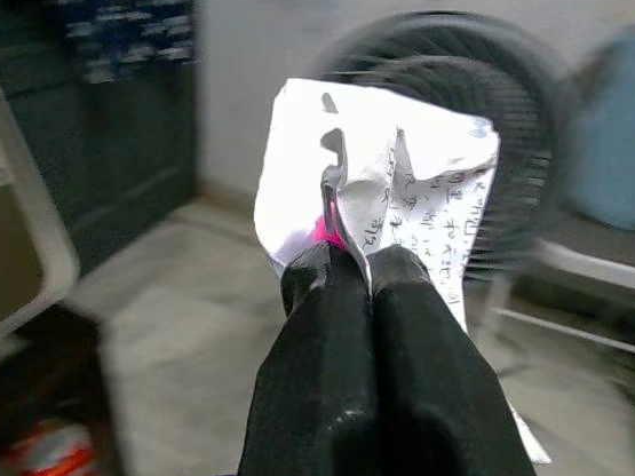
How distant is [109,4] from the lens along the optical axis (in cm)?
93.0

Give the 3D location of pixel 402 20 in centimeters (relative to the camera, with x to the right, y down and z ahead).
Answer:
(7.4, -19.1, 40.4)

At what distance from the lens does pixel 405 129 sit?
0.120 m

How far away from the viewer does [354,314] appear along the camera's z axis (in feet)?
0.218

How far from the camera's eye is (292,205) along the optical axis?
11.0 cm

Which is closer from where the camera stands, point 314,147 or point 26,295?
point 314,147

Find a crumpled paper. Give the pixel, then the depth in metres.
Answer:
[383, 173], 0.113 metres

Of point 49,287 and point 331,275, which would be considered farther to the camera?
point 49,287

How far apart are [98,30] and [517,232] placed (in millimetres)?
885

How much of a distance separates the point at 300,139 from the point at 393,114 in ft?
0.085

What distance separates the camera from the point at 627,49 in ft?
3.282

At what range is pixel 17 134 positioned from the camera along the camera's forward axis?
41.0 cm

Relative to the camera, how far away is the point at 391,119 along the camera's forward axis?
11.8 cm

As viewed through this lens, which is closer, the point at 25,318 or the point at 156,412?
the point at 25,318

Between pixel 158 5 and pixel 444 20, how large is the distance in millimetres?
919

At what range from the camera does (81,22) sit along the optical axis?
2.938 feet

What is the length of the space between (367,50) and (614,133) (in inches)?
33.51

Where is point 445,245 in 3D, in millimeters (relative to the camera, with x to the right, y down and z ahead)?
(38, 2, 137)
